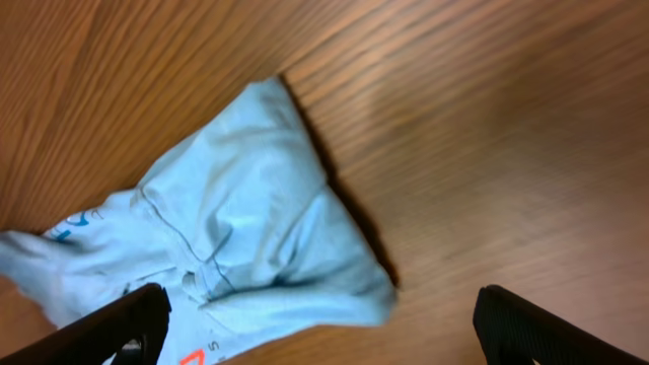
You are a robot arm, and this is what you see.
My fingers vs the fabric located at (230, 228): how far apart, left to right?
Left: 7.3 centimetres.
At what distance from the camera does the fabric appear?
26.1 centimetres.
